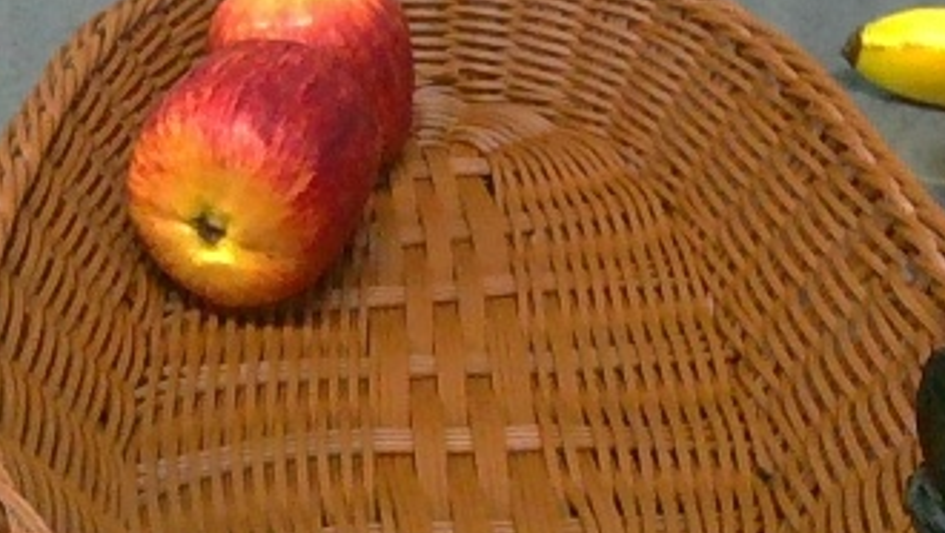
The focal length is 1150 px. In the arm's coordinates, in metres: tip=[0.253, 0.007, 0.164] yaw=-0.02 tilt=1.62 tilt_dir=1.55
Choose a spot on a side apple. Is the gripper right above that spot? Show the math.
Side apple: at (250, 173)
Where the gripper would land: below the picture
Error right in the picture ≈ -0.024 m
Error up in the picture ≈ 0.176 m
Picture right, in the arm's axes = (cos(yaw), sin(yaw)) = (cos(-0.02), sin(-0.02)) = (1.000, -0.020)
Picture up, in the arm's axes = (-sin(yaw), cos(yaw)) = (0.020, 1.000)
Move = error right × picture right + error up × picture up = -0.024 × (1.000, -0.020) + 0.176 × (0.020, 1.000) = (-0.020, 0.176) m
Target = tip + move = (0.253, 0.007) + (-0.020, 0.176) = (0.233, 0.183) m
Length of the move = √((-0.020)² + 0.176²) = 0.177 m
Lined up (within 0.02 m)? 0.177 ≥ 0.02, so no
